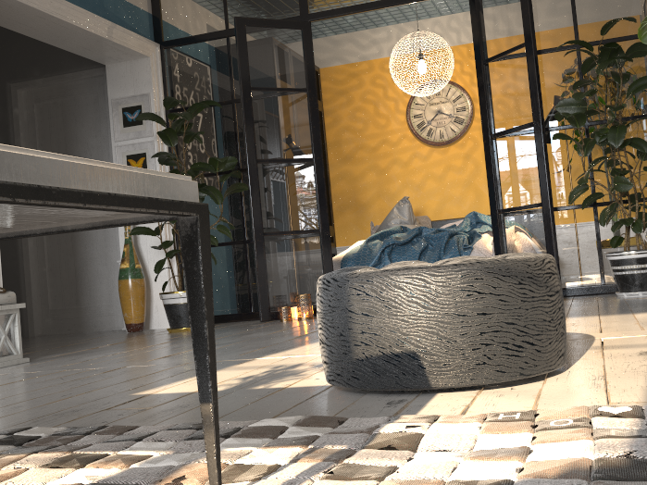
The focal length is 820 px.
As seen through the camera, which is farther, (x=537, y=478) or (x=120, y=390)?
(x=120, y=390)

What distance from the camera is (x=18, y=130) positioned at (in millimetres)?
7480

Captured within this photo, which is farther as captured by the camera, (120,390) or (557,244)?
(557,244)

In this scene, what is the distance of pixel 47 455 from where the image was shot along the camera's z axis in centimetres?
168

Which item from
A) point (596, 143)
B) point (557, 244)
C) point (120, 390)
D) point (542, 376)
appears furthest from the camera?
point (557, 244)

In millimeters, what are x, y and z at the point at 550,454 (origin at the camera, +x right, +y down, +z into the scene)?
(364, 341, 1314)

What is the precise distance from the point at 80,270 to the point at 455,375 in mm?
5833

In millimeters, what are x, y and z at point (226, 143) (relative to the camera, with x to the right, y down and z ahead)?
(-792, -813, 6685)

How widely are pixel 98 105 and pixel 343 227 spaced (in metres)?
3.07

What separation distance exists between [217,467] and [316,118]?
17.6ft

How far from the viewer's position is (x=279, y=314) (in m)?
6.04

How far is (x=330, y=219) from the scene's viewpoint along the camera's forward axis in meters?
9.07

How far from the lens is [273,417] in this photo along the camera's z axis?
203 cm

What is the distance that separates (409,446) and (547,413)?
33 centimetres

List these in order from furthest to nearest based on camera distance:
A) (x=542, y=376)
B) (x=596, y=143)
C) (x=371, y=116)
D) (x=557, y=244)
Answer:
(x=371, y=116)
(x=557, y=244)
(x=596, y=143)
(x=542, y=376)

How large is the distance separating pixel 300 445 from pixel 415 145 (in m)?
7.54

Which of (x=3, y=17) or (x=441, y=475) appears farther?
(x=3, y=17)

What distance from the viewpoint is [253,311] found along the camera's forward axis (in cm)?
660

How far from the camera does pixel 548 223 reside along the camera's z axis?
18.0 ft

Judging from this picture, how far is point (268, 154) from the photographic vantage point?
6216 millimetres

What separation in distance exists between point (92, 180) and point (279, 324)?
4.87 m

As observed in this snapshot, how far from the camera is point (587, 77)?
5.80 metres

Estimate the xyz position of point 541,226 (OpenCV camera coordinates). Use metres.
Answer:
(1.48, -0.11, 5.56)
